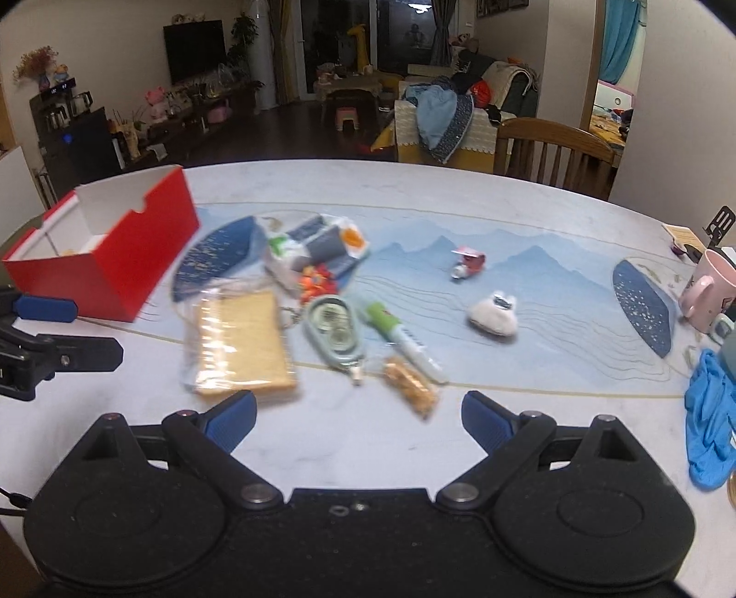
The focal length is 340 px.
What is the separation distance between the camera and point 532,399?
10.78 inches

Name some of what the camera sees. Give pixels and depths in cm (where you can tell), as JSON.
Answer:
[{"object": "pink mug", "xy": [709, 290]}, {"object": "blue glove", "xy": [709, 428]}, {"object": "red toy scooter", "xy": [467, 265], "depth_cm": 38.2}, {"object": "crumpled white-and-grey snack bag", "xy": [313, 249], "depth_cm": 36.9}, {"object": "blue mountain-print mat", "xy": [543, 295], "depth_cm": 36.4}, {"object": "dispenser", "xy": [334, 329], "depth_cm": 31.7}]

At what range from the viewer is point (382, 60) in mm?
3773

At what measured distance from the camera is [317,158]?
253.3 cm

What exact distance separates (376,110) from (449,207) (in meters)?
3.056

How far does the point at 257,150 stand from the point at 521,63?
232.1cm

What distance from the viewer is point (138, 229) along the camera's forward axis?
345 mm

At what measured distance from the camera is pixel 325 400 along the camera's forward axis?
28.2 centimetres

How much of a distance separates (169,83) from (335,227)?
11.828ft

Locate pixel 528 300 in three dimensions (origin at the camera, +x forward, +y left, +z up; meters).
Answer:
(0.359, -0.189, 0.017)

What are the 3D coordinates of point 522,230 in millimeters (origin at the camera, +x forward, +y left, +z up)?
(460, -239, 126)

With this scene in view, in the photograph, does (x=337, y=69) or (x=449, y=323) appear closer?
(x=449, y=323)

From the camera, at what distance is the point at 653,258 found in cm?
42.2

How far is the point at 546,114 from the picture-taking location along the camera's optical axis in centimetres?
156.7

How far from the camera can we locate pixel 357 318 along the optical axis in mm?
346

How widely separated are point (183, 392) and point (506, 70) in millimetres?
2225

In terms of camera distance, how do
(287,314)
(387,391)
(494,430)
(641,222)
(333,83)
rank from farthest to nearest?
1. (333,83)
2. (641,222)
3. (287,314)
4. (387,391)
5. (494,430)

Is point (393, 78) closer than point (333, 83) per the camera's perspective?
No
